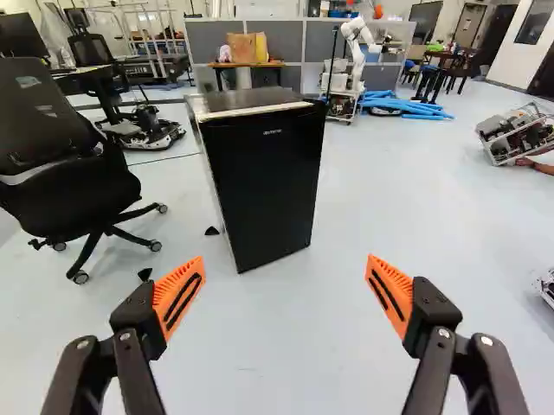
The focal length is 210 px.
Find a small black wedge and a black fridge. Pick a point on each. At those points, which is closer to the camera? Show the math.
Small black wedge: at (212, 230), depth ≈ 138.3 cm
Black fridge: at (269, 185), depth ≈ 85.5 cm
Compare the depths: 85.5 < 138.3
Closer: black fridge
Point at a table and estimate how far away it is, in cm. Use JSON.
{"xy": [252, 65], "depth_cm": 254.6}
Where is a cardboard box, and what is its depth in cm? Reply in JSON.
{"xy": [241, 47], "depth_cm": 238.6}
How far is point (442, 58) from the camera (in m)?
4.557
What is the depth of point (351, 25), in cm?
232.3
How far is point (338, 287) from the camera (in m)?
1.077
